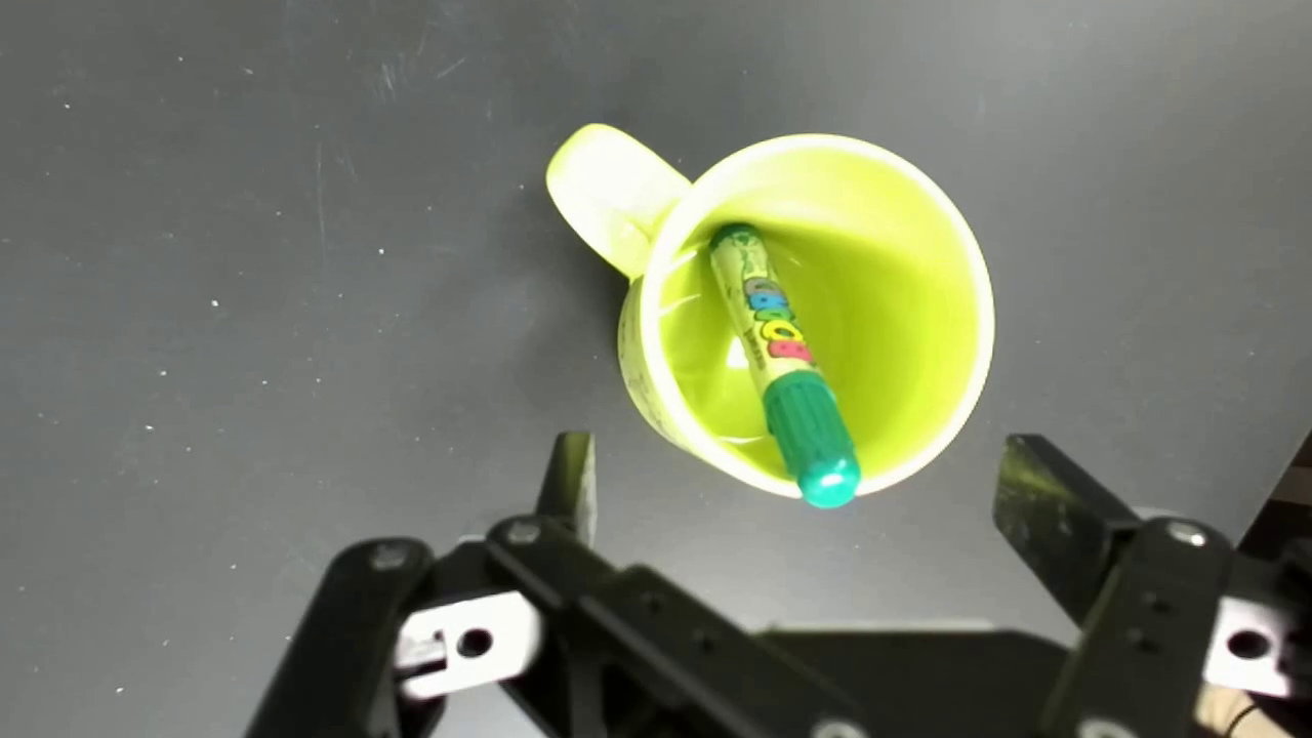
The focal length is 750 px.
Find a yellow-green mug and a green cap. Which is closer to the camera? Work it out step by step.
Yellow-green mug: pixel (876, 257), depth ≈ 21.9 cm
Green cap: pixel (804, 418), depth ≈ 17.5 cm
Comparison: 17.5 < 21.9
Closer to the camera: green cap
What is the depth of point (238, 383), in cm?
25.2
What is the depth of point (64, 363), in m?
0.245
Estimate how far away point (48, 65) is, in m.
0.246
